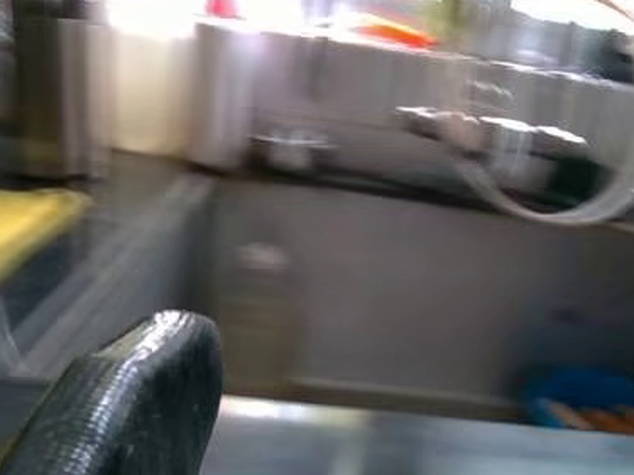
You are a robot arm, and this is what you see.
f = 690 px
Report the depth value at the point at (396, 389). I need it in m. 0.743 m
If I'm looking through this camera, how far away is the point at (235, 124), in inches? 26.1 in
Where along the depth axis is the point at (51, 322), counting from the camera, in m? 0.330 m
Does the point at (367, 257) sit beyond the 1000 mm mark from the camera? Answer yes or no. No
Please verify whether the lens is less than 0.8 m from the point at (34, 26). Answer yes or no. Yes
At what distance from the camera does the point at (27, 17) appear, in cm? 50.6 cm
